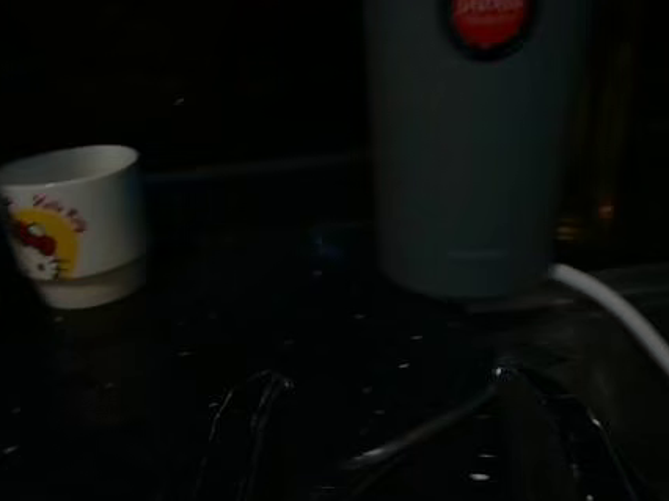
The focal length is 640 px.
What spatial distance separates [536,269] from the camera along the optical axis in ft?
1.210

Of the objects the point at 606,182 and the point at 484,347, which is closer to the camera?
the point at 484,347

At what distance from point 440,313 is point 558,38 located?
15.4cm

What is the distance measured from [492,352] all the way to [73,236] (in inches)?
9.32

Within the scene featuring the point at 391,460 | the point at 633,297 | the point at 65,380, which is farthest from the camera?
the point at 633,297

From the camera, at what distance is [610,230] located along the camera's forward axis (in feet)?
1.434

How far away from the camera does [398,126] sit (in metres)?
0.337

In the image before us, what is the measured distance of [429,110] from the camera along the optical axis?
12.68 inches

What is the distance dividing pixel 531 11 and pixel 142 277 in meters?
0.271

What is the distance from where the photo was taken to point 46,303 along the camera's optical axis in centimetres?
39.4

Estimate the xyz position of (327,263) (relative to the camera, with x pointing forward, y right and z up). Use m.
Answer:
(0.424, -0.004, -0.009)

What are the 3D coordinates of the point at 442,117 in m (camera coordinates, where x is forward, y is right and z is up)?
(0.321, 0.054, 0.066)

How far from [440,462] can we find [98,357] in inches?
7.47

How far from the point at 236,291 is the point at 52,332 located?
0.106 metres

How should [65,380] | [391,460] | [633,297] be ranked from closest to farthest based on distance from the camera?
[391,460]
[65,380]
[633,297]

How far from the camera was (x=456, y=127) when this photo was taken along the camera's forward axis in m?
0.321

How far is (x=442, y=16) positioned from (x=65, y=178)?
243mm

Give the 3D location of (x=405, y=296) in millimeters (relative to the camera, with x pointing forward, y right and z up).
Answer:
(378, 43, -27)

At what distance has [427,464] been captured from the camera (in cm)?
25.5

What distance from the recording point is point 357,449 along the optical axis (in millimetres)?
265

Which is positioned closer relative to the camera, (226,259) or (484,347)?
(484,347)

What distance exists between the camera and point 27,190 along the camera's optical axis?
350 mm

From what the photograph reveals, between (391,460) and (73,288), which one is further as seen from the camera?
(73,288)
